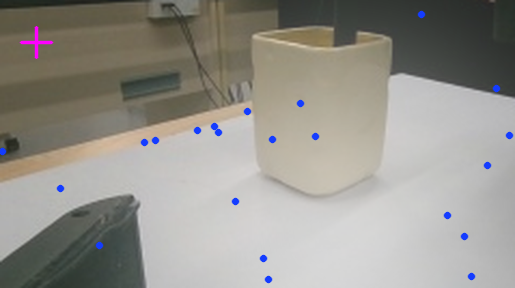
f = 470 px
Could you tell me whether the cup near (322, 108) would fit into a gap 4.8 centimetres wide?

Nope

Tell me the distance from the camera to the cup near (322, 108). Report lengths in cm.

31.0

